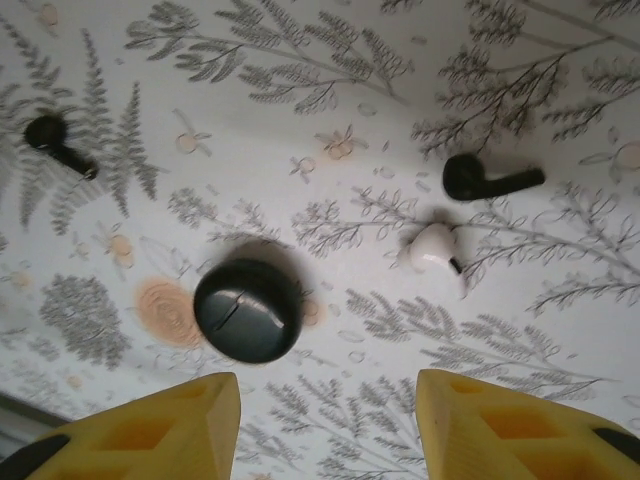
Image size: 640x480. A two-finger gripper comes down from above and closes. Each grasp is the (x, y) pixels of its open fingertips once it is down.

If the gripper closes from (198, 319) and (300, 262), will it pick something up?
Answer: Yes

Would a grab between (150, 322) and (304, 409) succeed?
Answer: No

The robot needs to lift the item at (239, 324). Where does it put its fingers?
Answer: [[191, 255], [316, 351]]

